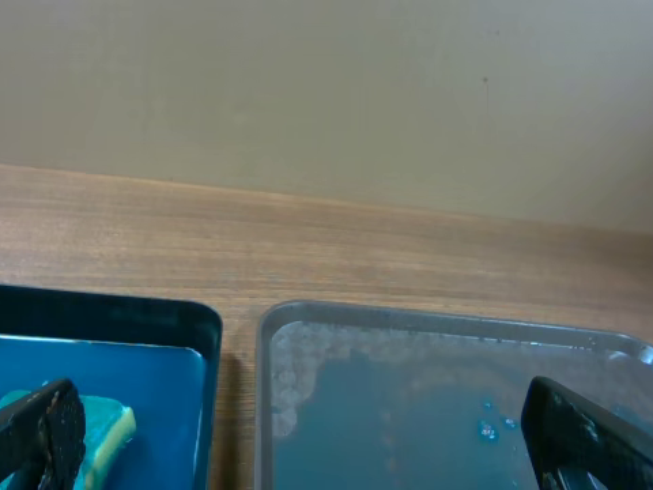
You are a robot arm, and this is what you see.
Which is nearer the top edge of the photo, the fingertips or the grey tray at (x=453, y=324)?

the grey tray at (x=453, y=324)

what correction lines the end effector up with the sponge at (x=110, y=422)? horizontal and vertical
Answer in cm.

10.4 to the left / 11.8 down

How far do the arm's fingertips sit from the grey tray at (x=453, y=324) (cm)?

34.6

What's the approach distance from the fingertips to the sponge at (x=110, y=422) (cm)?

10.1

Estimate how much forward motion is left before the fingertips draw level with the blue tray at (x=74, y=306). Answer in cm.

18.5

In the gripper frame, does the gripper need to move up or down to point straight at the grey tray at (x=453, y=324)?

down

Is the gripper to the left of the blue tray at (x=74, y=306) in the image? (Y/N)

N

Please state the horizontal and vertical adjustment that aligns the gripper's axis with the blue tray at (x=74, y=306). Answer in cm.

16.0 to the left / 10.0 down

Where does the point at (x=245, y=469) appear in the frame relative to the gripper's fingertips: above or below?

below

